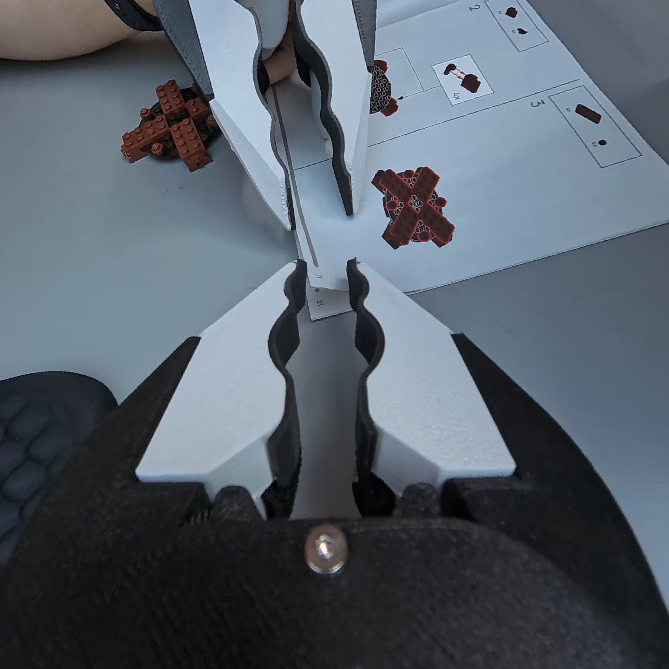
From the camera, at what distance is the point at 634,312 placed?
147mm

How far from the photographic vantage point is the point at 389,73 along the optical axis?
0.704 ft

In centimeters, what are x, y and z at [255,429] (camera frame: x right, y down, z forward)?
(-1.5, 1.8, 7.3)

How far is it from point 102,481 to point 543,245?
7.03 inches

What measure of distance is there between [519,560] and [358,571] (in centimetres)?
2.2

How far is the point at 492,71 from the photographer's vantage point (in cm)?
19.9

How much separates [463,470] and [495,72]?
233 millimetres

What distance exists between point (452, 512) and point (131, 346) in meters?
0.18

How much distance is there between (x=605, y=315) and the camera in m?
0.15

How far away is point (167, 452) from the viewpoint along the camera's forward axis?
70 mm

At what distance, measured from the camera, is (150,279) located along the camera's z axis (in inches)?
7.88

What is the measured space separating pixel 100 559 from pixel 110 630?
12 millimetres

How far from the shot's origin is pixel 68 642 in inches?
1.82

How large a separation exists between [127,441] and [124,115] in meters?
0.28

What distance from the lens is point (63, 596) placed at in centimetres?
5.3

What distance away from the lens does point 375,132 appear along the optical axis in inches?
7.95

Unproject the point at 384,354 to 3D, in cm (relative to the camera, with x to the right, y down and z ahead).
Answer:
(1.2, 0.4, 9.0)

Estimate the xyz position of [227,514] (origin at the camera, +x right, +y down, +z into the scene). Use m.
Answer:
(-0.017, 0.028, 0.061)
